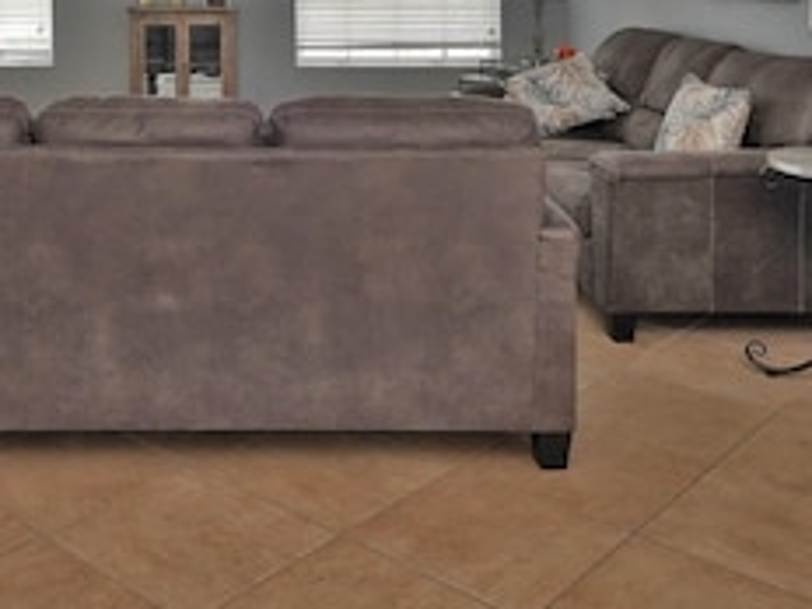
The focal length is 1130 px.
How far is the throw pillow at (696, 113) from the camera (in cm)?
407.0
